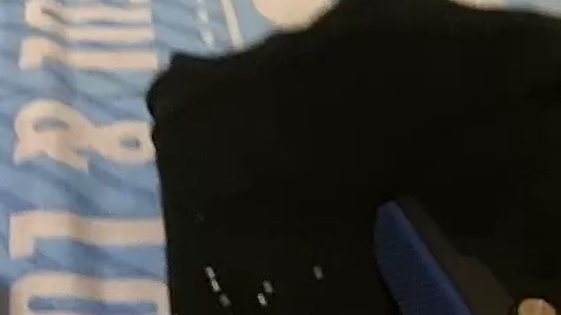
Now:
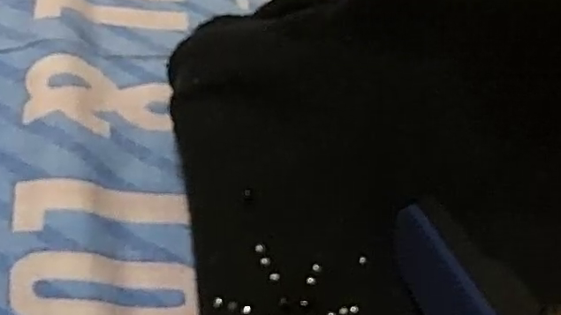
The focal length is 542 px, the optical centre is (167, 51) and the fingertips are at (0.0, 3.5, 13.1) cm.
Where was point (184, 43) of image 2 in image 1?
[160, 78]
